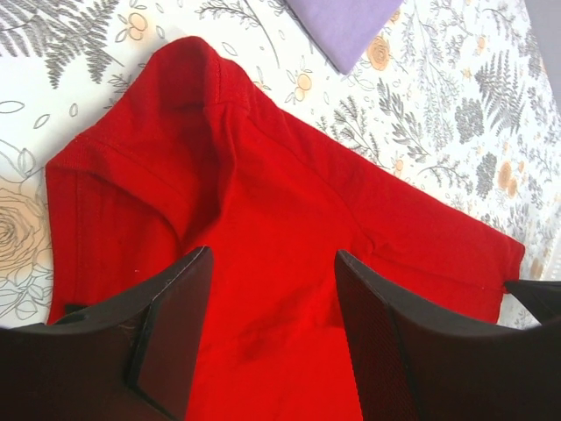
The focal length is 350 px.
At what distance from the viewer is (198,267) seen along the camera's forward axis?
126 mm

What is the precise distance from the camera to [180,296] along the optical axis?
0.337 feet

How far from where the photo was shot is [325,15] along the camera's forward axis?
0.761 feet

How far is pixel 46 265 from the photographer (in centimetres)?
17.3

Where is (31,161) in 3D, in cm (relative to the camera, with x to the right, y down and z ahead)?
(-11.5, -2.5, 16.2)

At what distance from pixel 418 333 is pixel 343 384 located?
305mm

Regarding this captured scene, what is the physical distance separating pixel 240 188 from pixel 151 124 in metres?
0.068

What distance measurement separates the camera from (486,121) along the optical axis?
0.424m

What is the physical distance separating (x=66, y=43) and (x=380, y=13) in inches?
8.42

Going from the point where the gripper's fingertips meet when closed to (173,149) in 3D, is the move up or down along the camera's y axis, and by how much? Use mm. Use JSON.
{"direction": "up", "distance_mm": 55}

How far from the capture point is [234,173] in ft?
0.700

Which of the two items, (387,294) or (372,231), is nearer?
(387,294)

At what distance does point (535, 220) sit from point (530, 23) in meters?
0.319

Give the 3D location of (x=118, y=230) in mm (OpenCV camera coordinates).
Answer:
(-85, 9, 189)

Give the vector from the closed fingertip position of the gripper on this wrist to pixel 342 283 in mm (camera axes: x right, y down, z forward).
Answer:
(27, 8, -20)

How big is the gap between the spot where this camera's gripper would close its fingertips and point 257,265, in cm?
10.2

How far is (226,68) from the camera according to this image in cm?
19.4

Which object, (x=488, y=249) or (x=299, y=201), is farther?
(x=488, y=249)

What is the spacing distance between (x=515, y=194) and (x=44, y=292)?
1.974 ft

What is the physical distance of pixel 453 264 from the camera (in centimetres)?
41.3

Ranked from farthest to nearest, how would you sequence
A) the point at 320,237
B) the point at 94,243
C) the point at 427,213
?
the point at 427,213
the point at 320,237
the point at 94,243

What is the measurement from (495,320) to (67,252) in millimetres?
604

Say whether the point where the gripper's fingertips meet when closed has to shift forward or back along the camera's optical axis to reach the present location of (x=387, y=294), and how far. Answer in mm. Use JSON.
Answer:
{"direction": "back", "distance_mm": 57}

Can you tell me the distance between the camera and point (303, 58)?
245mm

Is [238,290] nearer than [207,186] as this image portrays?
No

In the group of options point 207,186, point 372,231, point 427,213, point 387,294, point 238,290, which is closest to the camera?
point 387,294

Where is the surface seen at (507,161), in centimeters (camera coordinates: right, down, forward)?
(33.2, -7.3, 48.2)
